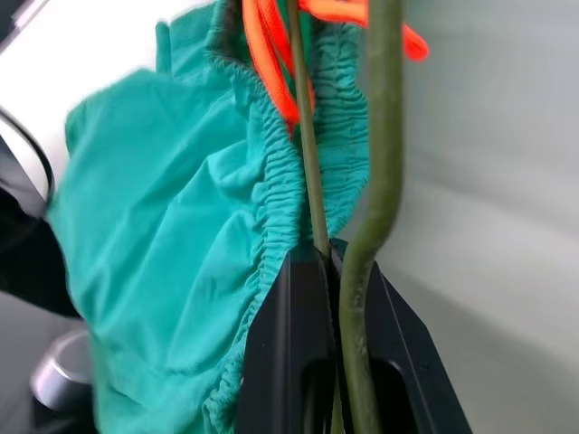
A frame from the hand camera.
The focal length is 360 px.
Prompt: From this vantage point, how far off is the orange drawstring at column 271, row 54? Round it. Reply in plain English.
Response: The depth is 10 centimeters.

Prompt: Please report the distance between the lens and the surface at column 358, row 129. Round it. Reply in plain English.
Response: 11 centimeters or so.

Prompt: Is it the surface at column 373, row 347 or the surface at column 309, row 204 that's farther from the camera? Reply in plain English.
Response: The surface at column 309, row 204 is further away.

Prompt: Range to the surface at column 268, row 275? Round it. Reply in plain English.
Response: Depth: 10 centimeters.

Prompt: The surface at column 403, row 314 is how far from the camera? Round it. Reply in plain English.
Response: Its depth is about 7 centimeters.

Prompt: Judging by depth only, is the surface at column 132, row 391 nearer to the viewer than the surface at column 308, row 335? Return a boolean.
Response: false

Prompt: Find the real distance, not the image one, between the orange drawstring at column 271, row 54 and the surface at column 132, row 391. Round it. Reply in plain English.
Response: Just about 13 centimeters.

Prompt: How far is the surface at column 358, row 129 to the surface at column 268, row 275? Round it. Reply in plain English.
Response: ~5 centimeters

